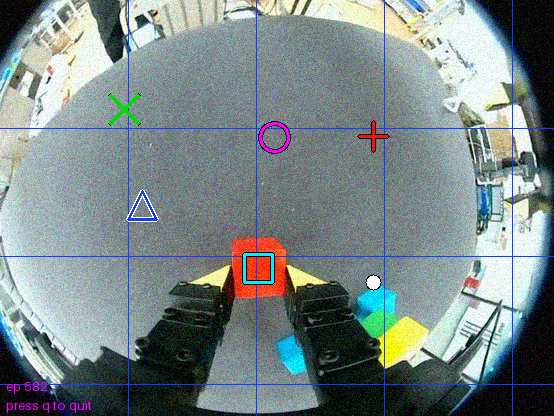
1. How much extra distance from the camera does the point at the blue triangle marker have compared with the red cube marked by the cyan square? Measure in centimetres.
2.1 centimeters
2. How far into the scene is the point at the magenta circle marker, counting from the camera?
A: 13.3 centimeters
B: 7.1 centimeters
A: 13.3 centimeters
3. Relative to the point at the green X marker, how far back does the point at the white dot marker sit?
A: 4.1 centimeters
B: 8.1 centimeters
A: 4.1 centimeters
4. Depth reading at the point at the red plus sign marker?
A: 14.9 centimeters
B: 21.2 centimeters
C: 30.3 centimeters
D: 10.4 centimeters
A: 14.9 centimeters
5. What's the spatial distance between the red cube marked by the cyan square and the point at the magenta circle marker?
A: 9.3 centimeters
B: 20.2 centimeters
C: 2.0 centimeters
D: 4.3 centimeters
A: 9.3 centimeters
